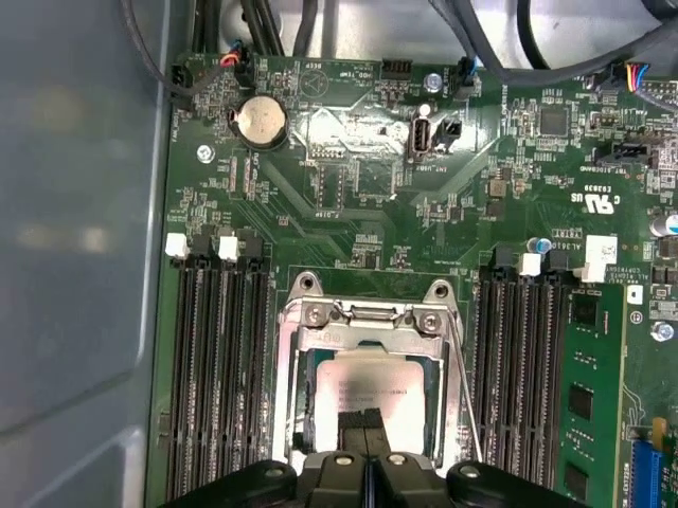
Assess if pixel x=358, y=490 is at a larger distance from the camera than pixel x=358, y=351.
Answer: no
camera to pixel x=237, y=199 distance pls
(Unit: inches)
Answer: 7.0 in
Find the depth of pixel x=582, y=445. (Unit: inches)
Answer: 6.1 in
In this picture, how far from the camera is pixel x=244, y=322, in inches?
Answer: 6.9 in
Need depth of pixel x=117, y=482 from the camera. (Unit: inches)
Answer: 6.4 in
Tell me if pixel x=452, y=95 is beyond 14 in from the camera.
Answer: no
